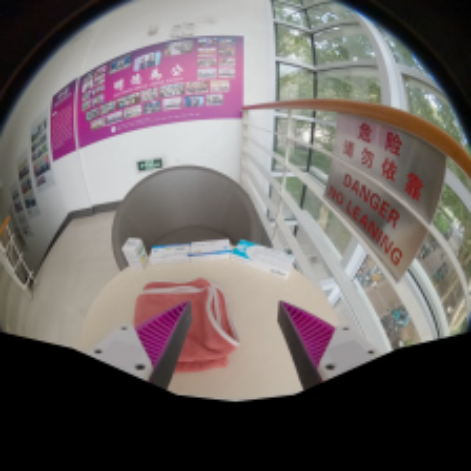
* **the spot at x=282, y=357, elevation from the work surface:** 0 in
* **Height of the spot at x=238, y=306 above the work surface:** 0 in
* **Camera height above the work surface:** 14 in
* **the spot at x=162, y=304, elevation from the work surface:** 2 in
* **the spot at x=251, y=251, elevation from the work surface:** 1 in
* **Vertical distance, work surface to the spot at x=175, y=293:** 2 in
